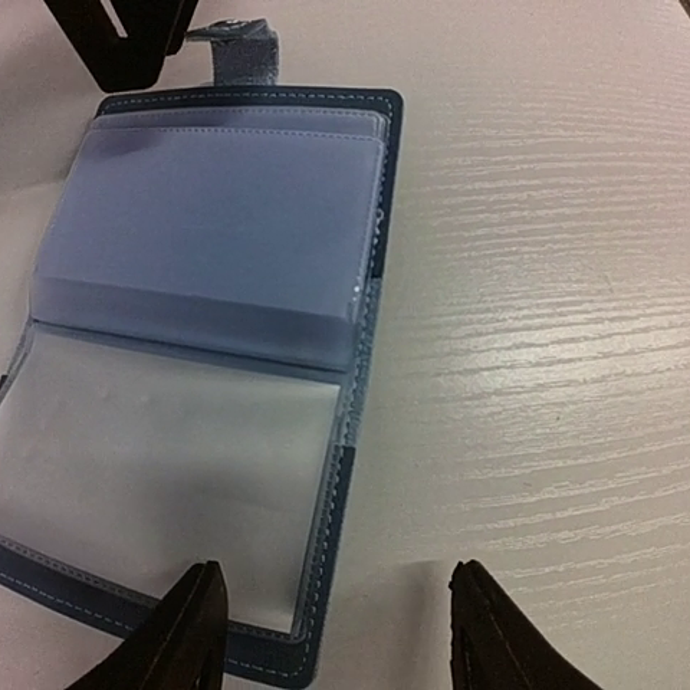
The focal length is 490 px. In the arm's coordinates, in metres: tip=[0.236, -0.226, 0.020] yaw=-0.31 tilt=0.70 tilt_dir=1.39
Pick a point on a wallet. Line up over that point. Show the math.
Wallet: at (168, 430)
Going straight down, the gripper lands at: (342, 573)
Offset right in the image ≈ -0.043 m
Offset up in the image ≈ 0.035 m
Image right, in the arm's axes = (cos(yaw), sin(yaw)) = (cos(-0.31), sin(-0.31)) = (0.952, -0.305)
Image up, in the arm's axes = (-sin(yaw), cos(yaw)) = (0.305, 0.952)
Move = offset right × image right + offset up × image up = -0.043 × (0.952, -0.305) + 0.035 × (0.305, 0.952) = (-0.030, 0.046) m
Target = tip + move = (0.236, -0.226) + (-0.030, 0.046) = (0.206, -0.180) m
Distance to move = √((-0.030)² + 0.046²) = 0.055 m
Lined up before the move (within 0.02 m)? 0.055 ≥ 0.02, so no
